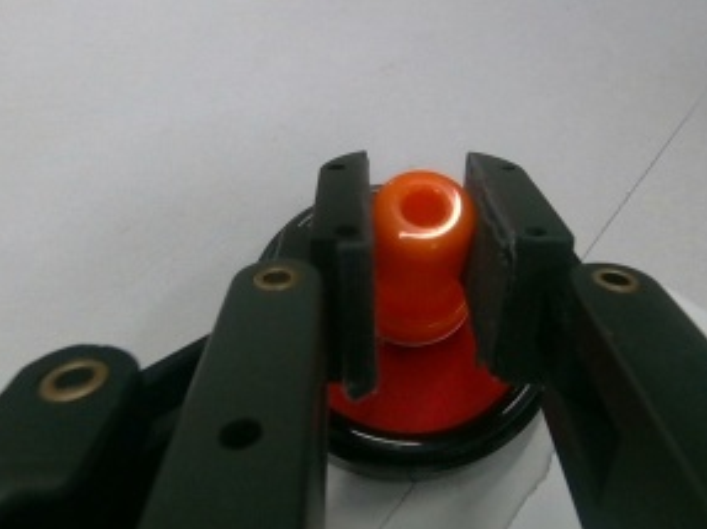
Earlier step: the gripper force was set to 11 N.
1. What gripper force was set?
11 N
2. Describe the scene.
A dark gripper has its jaws on either side of a glossy orange knob. The knob sits above a round red surface with a shiny black rim. Everything rests over a pale surface with thin dark lines.
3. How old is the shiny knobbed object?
The photo can't tell me how old it is.
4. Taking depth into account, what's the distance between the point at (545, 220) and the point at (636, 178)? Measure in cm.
9.5
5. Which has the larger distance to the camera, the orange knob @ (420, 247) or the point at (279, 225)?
point at (279, 225)
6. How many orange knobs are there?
One
